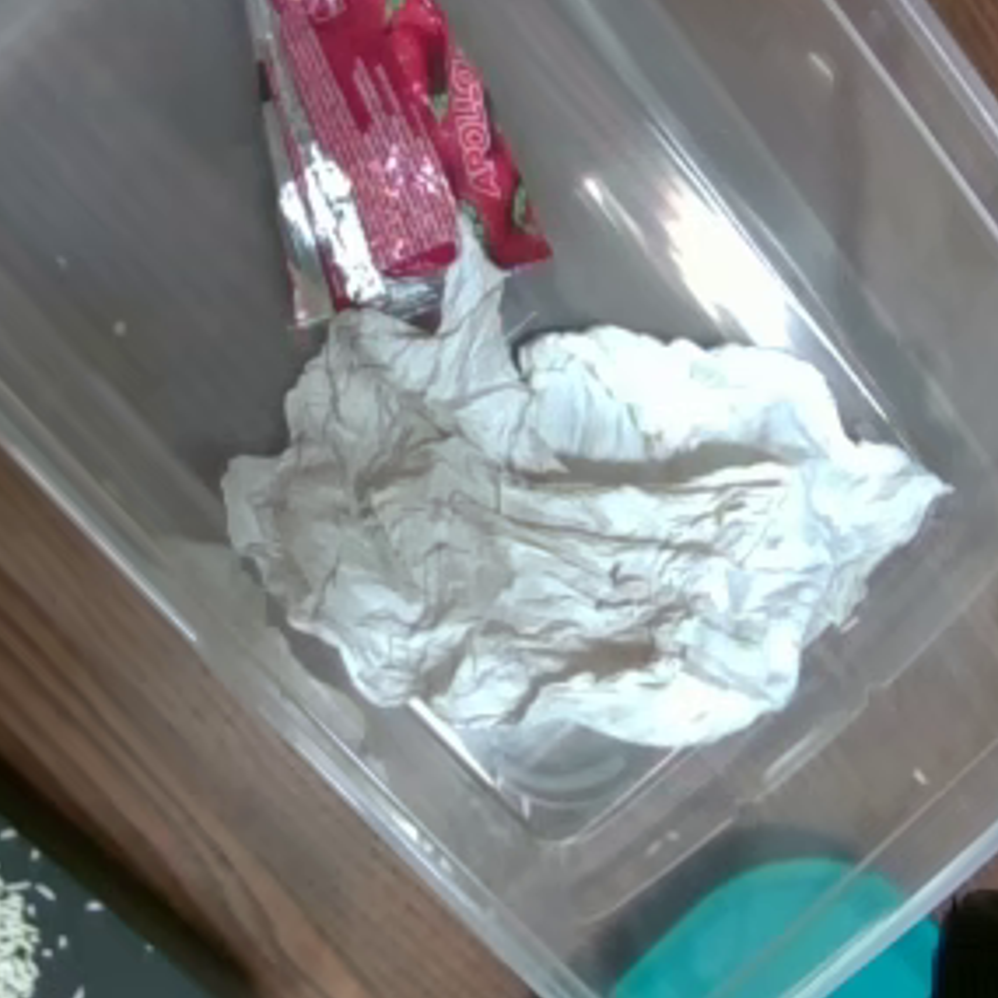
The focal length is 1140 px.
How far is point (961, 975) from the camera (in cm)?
9.2
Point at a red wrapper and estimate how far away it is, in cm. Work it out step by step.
Location: (397, 166)
Edges: (267, 117), (482, 81)
Apparent span = √((482 - 267)² + (117 - 81)²) = 218 px
Real span ≈ 5.4 cm
Depth = focal length · real span / apparent span = 1140 · 5.4 / 218 = 28.2 cm
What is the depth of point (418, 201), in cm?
27.4
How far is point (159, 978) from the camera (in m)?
0.33
